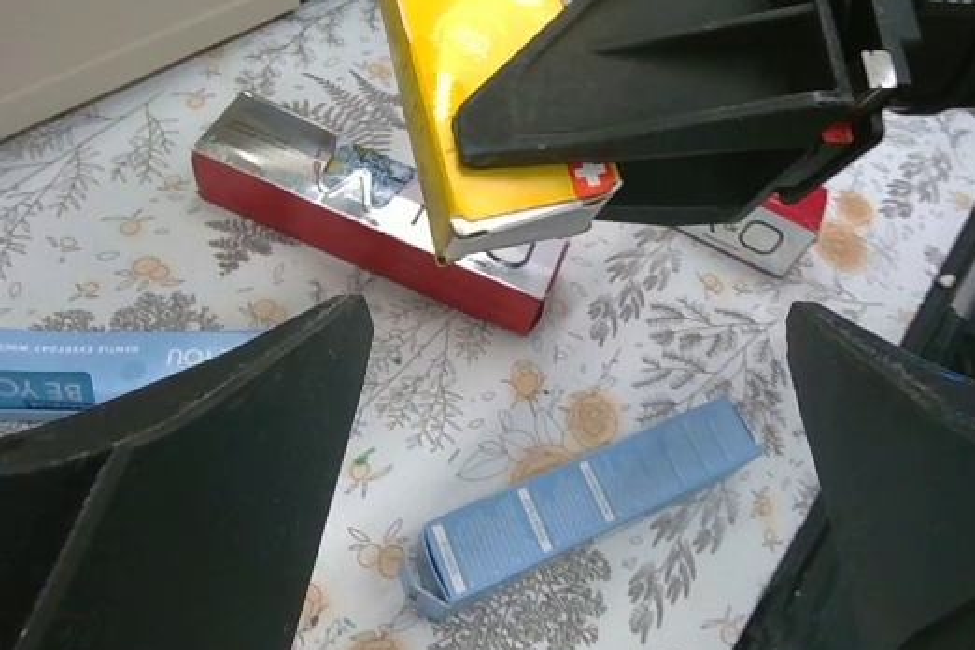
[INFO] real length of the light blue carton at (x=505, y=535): 167 millimetres
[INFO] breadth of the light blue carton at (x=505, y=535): 32 millimetres
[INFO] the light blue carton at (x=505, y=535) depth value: 294 millimetres
